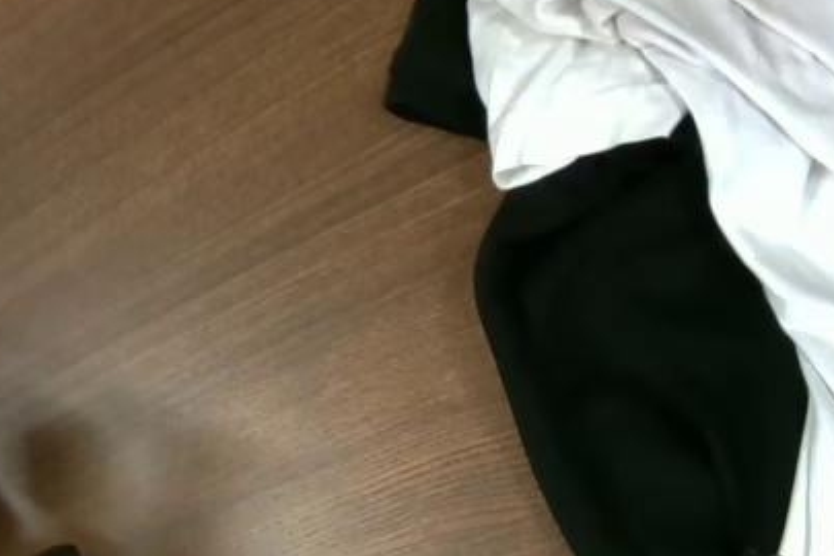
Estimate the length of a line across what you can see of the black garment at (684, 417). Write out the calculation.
Physical span ≈ 9.7 cm
Endpoints: (540, 482), (798, 366)
Apparent span = √((798 − 540)² + (482 − 366)²) = 283 px
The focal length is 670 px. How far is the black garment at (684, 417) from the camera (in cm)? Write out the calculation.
Depth = focal length × physical span / apparent span = 670 × 9.7 / 283 = 23.0 cm
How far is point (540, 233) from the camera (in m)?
0.243
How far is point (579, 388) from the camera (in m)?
0.246
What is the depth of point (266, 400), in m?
0.310
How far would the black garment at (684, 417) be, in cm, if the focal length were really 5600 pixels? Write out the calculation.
Depth = focal length × physical span / apparent span = 5600 × 9.7 / 283 = 191.9 cm
